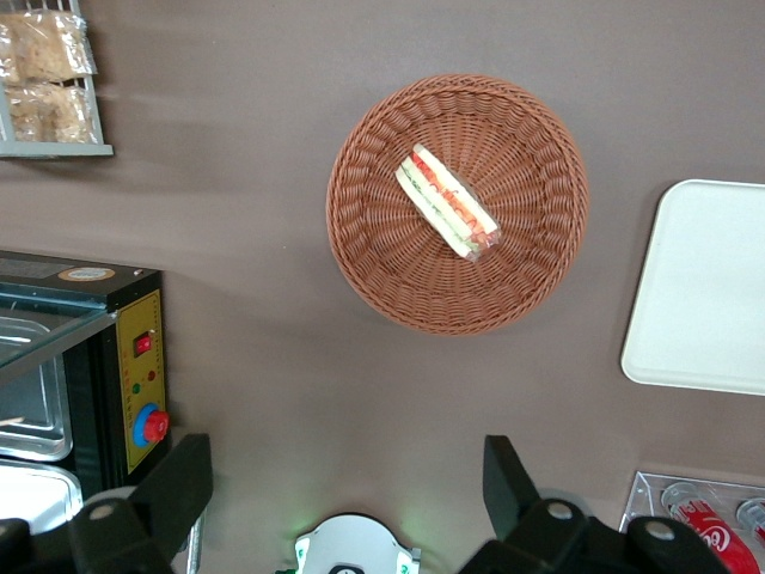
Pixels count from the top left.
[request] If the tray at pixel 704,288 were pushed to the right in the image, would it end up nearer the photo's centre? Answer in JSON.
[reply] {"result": "no"}
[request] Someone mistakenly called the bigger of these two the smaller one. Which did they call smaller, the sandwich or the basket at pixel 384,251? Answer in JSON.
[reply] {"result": "the basket"}
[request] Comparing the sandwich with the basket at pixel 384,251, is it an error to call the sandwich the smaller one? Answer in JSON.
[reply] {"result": "no"}
